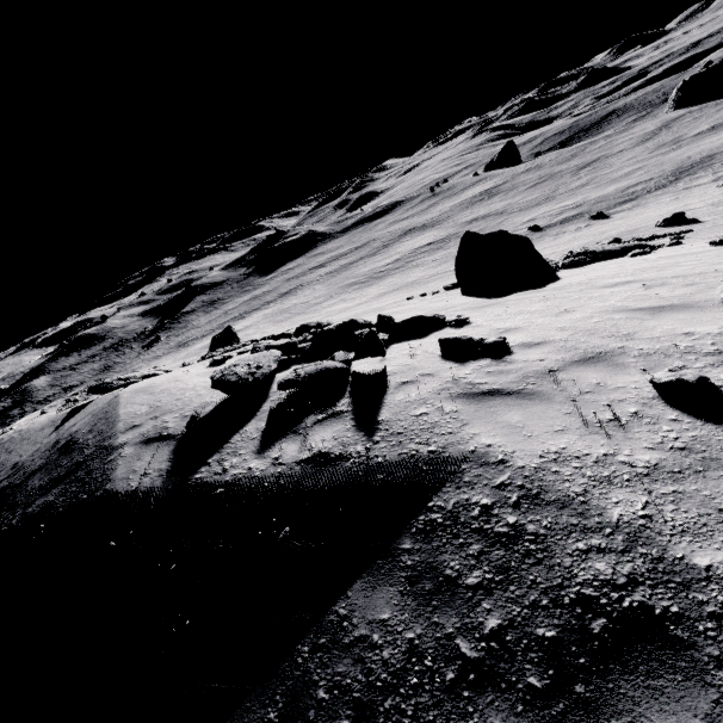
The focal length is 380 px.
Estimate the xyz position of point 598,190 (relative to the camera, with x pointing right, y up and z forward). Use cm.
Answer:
(2753, 1992, 4463)

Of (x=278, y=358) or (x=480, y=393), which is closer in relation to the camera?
(x=480, y=393)

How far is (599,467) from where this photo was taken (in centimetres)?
364

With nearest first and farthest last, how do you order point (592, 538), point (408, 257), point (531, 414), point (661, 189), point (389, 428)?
point (592, 538) → point (531, 414) → point (389, 428) → point (661, 189) → point (408, 257)

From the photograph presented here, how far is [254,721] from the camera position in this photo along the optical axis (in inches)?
121

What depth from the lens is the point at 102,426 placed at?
9128 millimetres

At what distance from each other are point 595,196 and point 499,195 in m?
31.1

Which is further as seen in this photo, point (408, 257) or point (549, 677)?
point (408, 257)

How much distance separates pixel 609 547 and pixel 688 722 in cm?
101

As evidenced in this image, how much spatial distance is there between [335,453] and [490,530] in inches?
83.6

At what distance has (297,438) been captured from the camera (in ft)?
18.3

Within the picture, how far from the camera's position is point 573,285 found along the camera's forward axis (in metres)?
10.5

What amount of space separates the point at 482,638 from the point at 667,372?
378cm

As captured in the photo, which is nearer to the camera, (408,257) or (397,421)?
(397,421)

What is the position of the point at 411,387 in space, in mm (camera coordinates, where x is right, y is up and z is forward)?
(784, -410, 6101)

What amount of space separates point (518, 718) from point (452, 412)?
308 centimetres

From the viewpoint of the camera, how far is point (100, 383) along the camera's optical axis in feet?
52.5

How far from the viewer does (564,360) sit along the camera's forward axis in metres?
5.83

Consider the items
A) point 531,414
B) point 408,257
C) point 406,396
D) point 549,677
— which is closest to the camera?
point 549,677

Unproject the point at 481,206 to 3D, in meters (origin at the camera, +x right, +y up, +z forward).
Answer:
(21.44, 27.69, 68.48)

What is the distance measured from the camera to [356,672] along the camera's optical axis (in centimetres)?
304

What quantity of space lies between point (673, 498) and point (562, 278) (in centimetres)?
1060

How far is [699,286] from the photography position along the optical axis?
778cm
